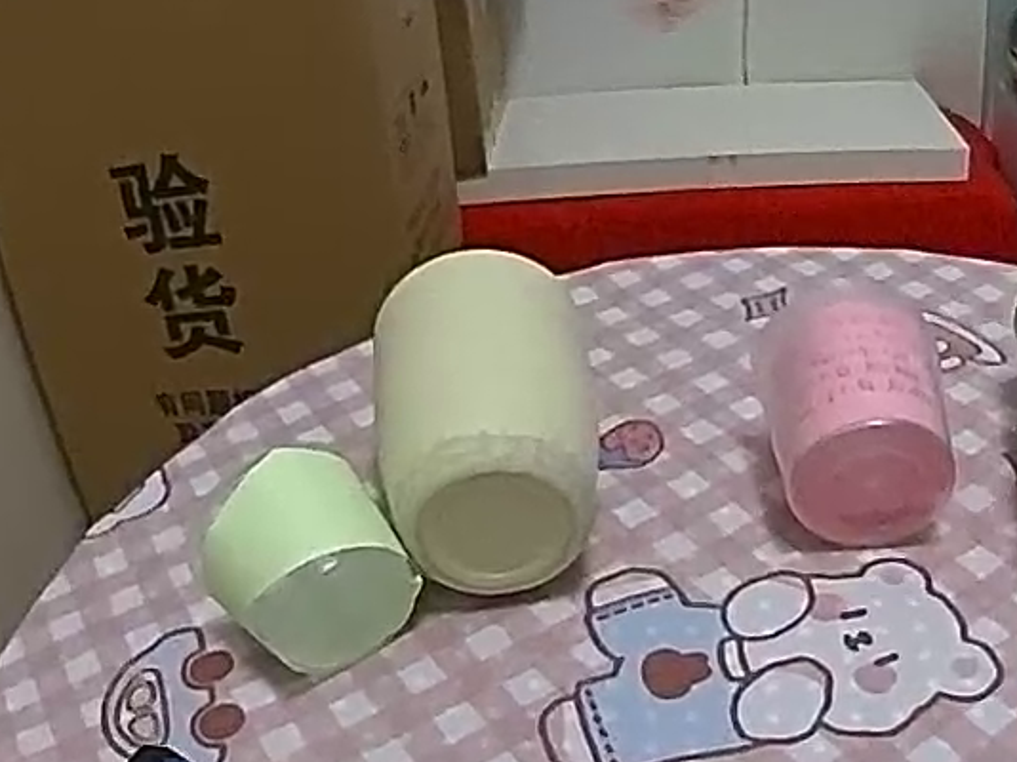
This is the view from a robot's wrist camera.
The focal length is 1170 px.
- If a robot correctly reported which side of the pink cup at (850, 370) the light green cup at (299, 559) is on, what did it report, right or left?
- Left.
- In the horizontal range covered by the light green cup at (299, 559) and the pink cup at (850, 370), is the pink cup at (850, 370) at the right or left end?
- Right.
